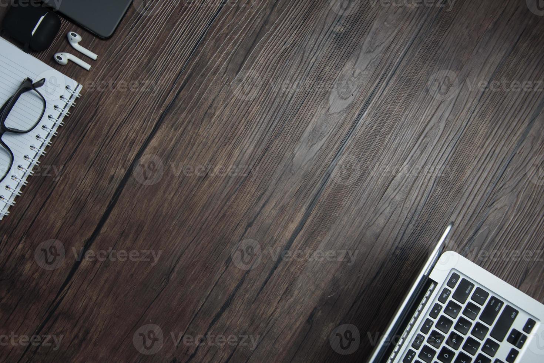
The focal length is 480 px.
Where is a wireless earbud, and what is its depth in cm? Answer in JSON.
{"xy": [73, 58], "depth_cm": 54.5}
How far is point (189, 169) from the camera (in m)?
0.56
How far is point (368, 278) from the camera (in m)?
0.55
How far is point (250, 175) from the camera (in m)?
0.56
